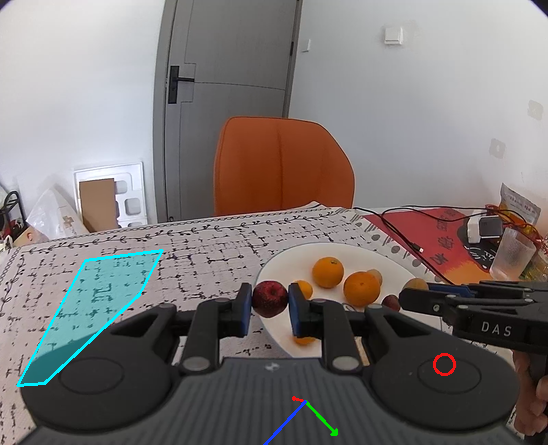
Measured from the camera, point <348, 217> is 0.495 m away.
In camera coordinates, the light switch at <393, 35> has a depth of 0.748 m.
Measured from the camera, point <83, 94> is 1.011 m away.
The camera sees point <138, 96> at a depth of 1.179 m.
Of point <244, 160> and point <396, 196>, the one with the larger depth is point <396, 196>.
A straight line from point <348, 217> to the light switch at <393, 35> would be 0.902 m long.
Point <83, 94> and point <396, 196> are 1.733 m apart.
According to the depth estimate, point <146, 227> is 0.376 m from the camera.
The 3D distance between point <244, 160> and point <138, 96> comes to 1.054 m.
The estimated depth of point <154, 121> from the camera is 1.285 m.
